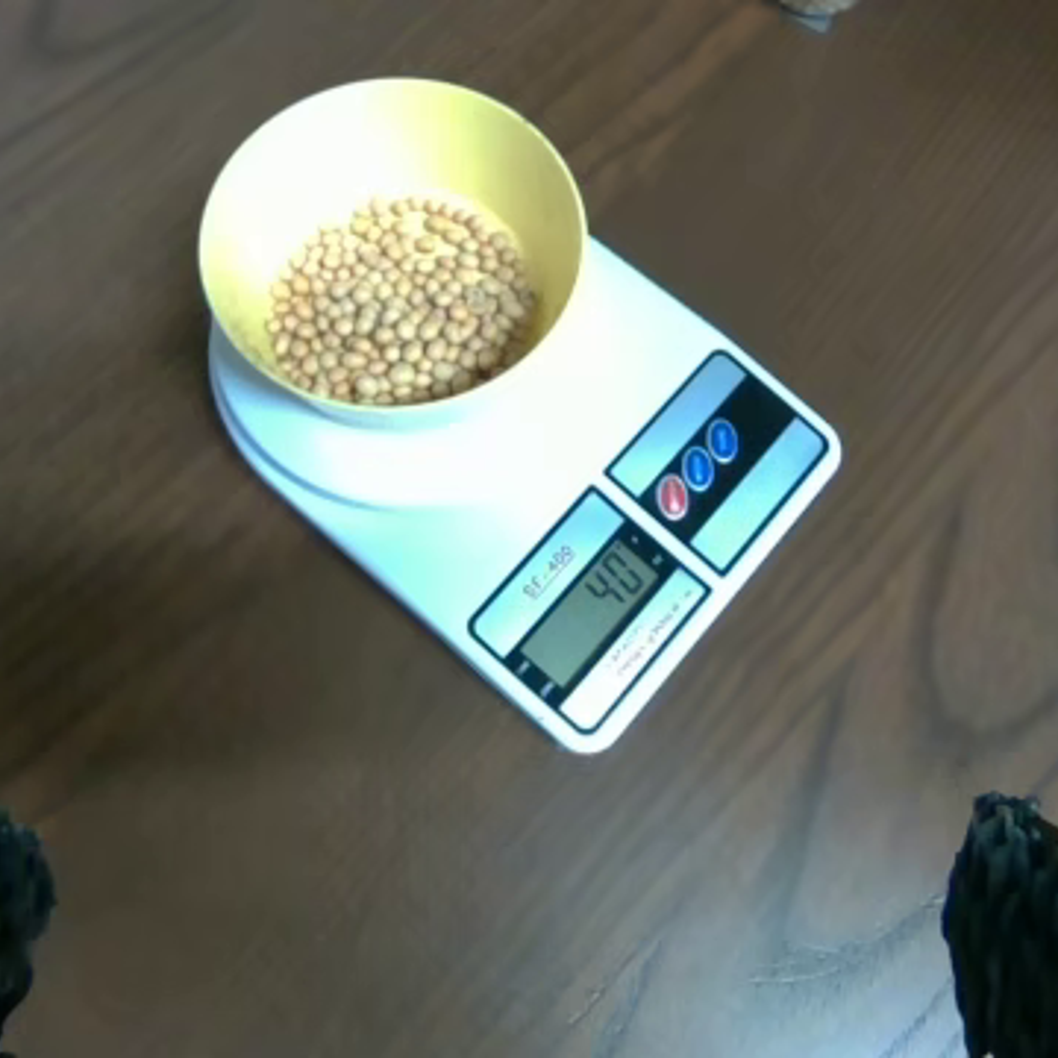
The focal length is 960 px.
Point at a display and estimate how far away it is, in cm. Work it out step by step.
Location: (598, 603)
Endpoints: (540, 671), (640, 555)
Size in pixels = √((640 - 540)² + (671 - 555)²) = 153 px
True size ≈ 5.3 cm
Depth = focal length × true size / size in pixels = 960 × 5.3 / 153 = 33.3 cm
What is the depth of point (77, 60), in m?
0.42
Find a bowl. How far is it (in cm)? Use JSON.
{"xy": [389, 136], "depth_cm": 32.5}
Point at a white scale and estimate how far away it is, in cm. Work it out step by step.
Location: (565, 524)
Endpoints: (376, 577), (636, 273)
Size in pixels = √((636 - 376)² + (577 - 273)²) = 400 px
True size ≈ 15.0 cm
Depth = focal length × true size / size in pixels = 960 × 15.0 / 400 = 36.0 cm
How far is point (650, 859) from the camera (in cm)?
31.4
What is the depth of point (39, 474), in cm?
35.5
